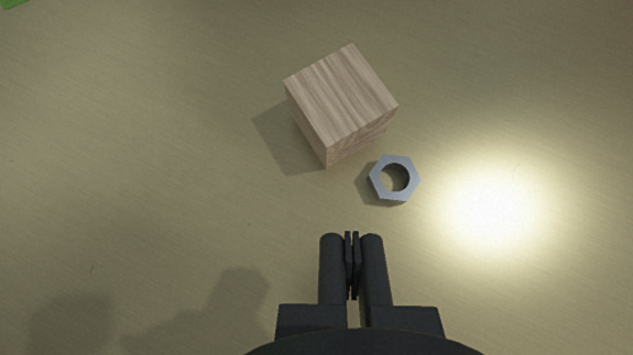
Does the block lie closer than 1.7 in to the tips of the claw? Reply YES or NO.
NO

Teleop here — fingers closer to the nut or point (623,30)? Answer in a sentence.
Weighing the nut against point (623,30), the one closer to the hand is the nut.

